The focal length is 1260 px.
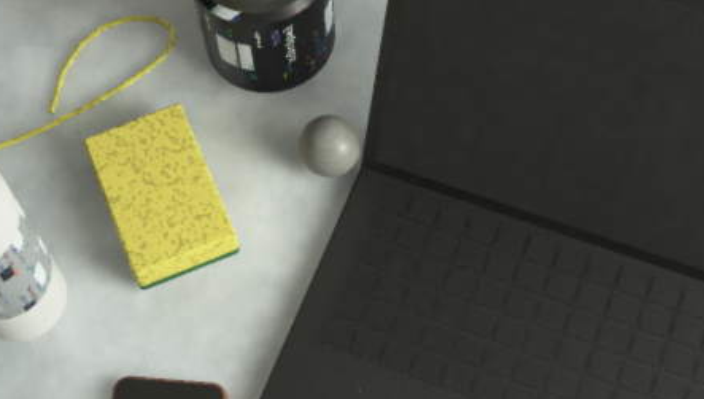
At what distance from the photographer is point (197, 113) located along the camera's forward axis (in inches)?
33.26

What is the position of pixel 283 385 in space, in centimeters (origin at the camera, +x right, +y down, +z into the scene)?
(-4.1, 11.1, 74.9)

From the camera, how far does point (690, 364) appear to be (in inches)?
29.47

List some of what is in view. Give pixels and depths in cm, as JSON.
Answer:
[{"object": "sponge", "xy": [161, 196], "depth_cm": 78.9}]

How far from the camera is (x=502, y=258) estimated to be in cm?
78.0

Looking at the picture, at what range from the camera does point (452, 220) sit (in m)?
0.792

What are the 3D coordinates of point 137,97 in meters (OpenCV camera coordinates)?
(-0.145, -0.069, 0.851)

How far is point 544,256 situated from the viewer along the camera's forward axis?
0.780 meters

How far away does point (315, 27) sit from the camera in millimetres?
802

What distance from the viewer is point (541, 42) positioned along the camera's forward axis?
0.704 m

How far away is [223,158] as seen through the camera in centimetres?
83.0
